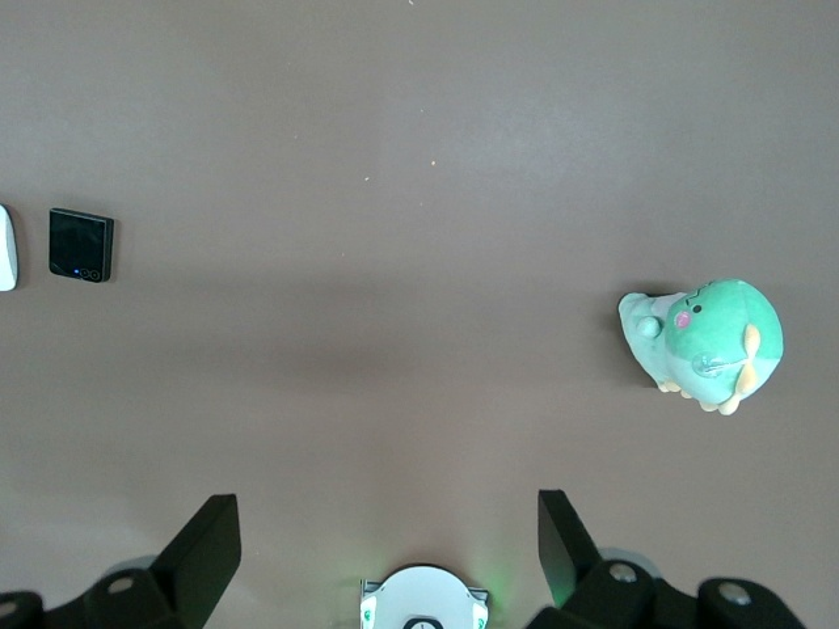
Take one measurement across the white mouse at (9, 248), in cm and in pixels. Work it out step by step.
Physical size ≈ 9.3 cm
Edge pixels: (9, 218), (9, 290)
Size in the image = 290 − 218 = 72 px
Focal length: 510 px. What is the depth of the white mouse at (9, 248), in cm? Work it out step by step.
Distance = focal length × physical size / size in the image = 510 × 9.3 / 72 = 65.9 cm
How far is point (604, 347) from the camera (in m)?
0.66
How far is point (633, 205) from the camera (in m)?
0.62
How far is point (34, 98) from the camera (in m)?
0.61
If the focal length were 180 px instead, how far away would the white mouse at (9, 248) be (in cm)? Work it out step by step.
Distance = focal length × physical size / size in the image = 180 × 9.3 / 72 = 23.3 cm
